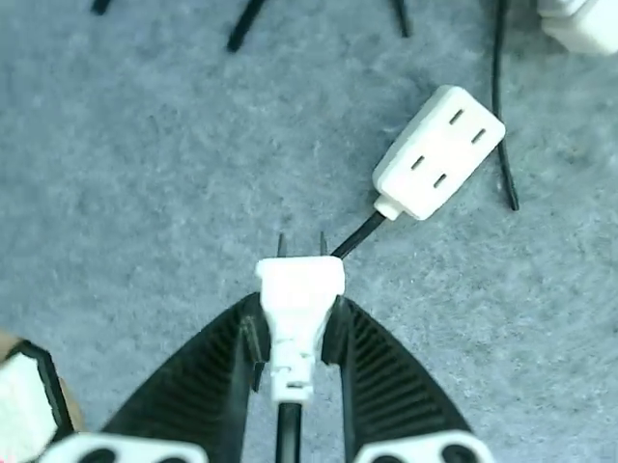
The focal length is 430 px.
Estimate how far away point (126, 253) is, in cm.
20.7
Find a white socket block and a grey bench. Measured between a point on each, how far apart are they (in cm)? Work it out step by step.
White socket block: at (439, 152), depth ≈ 16.5 cm
Grey bench: at (145, 174), depth ≈ 19.3 cm
Offset across the image ≈ 12.3 cm
Depth offset = 19.3 - 16.5 = 2.8 cm
Total distance = √(offset across the image² + depth offset²) = √(12.3² + 2.8²) = 12.6 cm
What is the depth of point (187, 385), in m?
0.091
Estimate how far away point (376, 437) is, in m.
0.080
